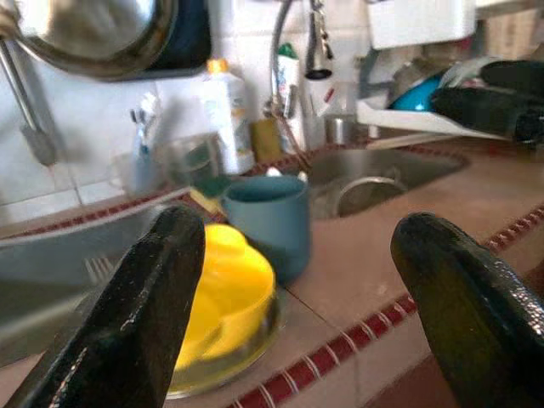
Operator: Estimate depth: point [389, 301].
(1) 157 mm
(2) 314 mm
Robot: 2
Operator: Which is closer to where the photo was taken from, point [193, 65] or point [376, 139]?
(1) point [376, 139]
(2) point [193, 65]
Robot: 2
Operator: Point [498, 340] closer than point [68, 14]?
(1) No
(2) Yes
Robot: 2
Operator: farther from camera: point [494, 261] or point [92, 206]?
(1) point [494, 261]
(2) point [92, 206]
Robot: 2
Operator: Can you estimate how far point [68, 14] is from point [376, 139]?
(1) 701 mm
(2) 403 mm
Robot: 1
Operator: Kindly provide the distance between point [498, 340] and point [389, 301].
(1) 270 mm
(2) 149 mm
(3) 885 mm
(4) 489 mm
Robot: 1
